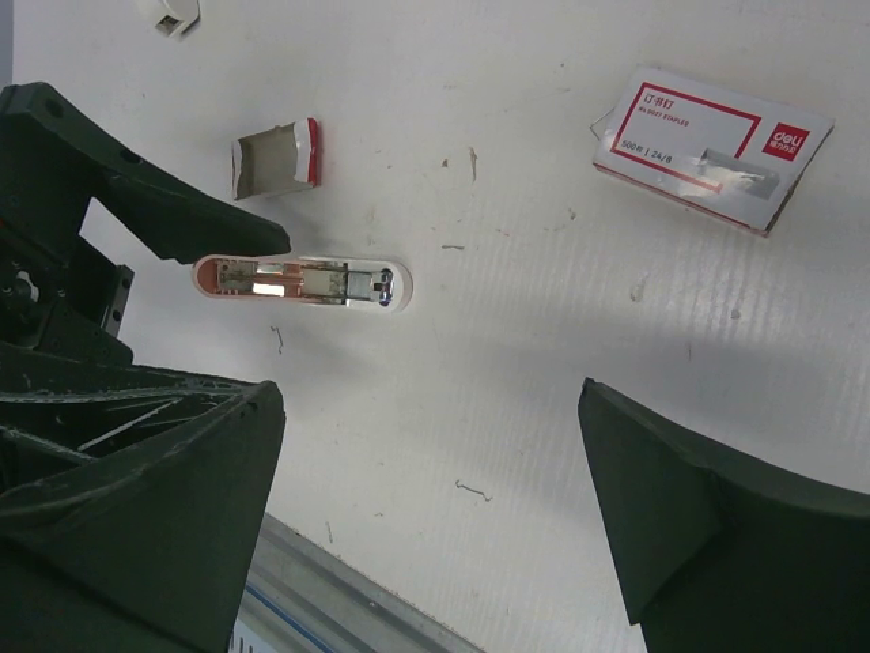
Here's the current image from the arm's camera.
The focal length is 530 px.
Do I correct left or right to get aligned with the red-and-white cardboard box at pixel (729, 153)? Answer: Right
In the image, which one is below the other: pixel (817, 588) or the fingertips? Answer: Pixel (817, 588)
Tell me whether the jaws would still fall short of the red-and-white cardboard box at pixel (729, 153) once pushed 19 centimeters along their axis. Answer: Nope
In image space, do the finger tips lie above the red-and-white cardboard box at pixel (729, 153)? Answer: Nope
